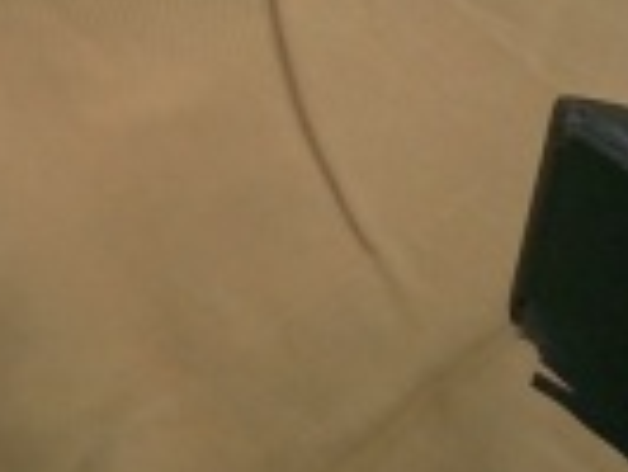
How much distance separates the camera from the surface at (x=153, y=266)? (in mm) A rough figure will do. 146 mm.
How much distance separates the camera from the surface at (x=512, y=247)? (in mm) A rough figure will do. 163 mm.
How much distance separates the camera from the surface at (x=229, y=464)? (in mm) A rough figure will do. 136 mm.
